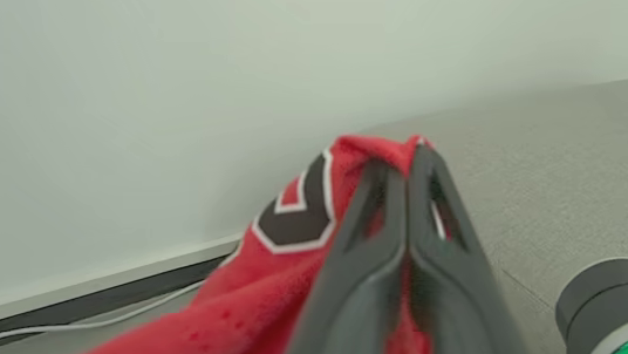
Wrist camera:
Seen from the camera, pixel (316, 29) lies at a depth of 75.7 cm.
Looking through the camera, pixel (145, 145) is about 70.6 cm away.
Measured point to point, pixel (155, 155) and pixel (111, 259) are 14.8 cm apart.
